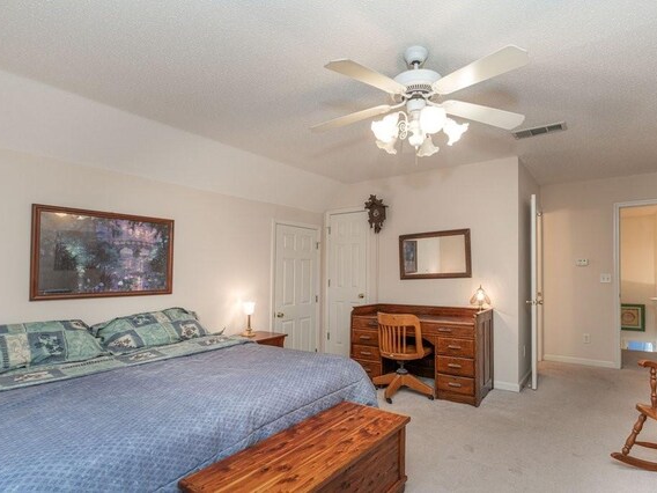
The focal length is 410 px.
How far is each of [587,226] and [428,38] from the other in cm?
447

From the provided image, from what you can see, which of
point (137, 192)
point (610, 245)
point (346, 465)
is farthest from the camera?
point (610, 245)

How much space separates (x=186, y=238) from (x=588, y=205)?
16.3 feet

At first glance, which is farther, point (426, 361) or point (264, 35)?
point (426, 361)

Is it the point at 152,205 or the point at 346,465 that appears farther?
the point at 152,205

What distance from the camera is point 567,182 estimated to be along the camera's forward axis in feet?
17.7

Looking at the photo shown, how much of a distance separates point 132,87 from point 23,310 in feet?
5.55

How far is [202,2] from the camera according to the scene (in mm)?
1741

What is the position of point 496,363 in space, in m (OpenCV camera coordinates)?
(1.77, 1.24, 4.31)

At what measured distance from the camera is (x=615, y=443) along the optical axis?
2.94 meters

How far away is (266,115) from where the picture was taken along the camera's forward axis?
3.03 metres

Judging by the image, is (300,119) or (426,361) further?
(426,361)

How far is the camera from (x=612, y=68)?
2309 millimetres

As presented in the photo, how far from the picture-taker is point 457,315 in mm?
4392

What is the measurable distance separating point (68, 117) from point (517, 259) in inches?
162

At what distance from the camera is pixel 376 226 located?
509 cm

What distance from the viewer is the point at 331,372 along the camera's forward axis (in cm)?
249

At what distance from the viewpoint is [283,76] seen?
2.42m

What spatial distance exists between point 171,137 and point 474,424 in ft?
11.2

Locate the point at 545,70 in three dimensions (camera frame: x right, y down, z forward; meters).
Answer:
(1.23, -1.00, 2.33)

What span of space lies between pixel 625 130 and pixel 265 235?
352 centimetres

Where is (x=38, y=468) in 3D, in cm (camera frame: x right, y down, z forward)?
(-90, 69, 124)

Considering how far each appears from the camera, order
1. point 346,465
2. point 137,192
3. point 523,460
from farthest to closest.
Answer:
point 137,192, point 523,460, point 346,465
